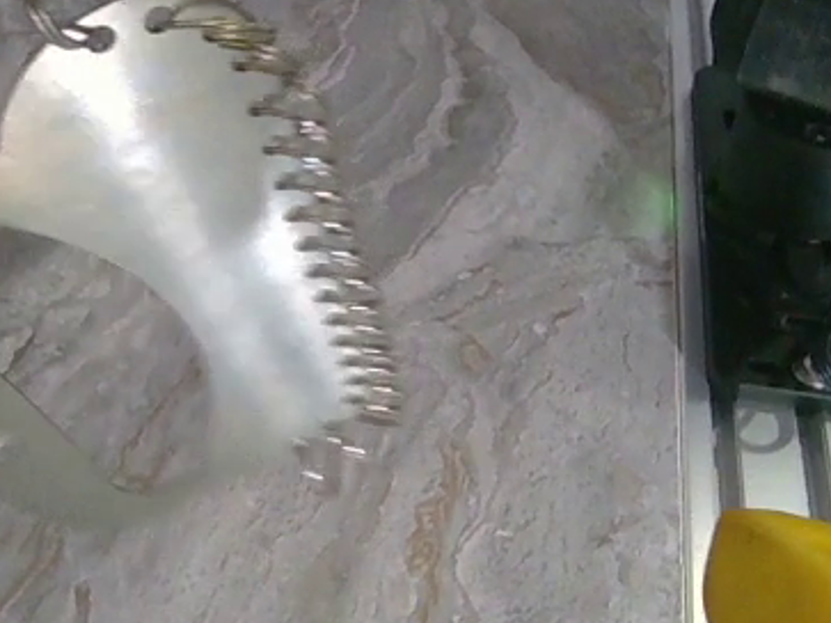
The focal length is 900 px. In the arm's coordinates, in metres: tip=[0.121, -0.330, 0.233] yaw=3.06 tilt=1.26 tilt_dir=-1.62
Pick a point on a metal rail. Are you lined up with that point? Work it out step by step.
Metal rail: at (774, 463)
Going straight down, the gripper lands: below the image
Gap right in the image ~ 0.147 m
Gap up in the image ~ 0.132 m
Image right, in the arm's axes = (cos(yaw), sin(yaw)) = (cos(3.06), sin(3.06)) = (-0.997, 0.082)
Image up, in the arm's axes = (-sin(yaw), cos(yaw)) = (-0.082, -0.997)
Move = gap right * image right + gap up * image up = 0.147 * (-0.997, 0.082) + 0.132 * (-0.082, -0.997) = (-0.157, -0.120) m
Goal = tip + move = (0.121, -0.330) + (-0.157, -0.120) = (-0.036, -0.450) m
Length of the move = sqrt((-0.157)**2 + (-0.120)**2) = 0.198 m
Lined up (within 0.02 m)? 0.198 >= 0.02, so no
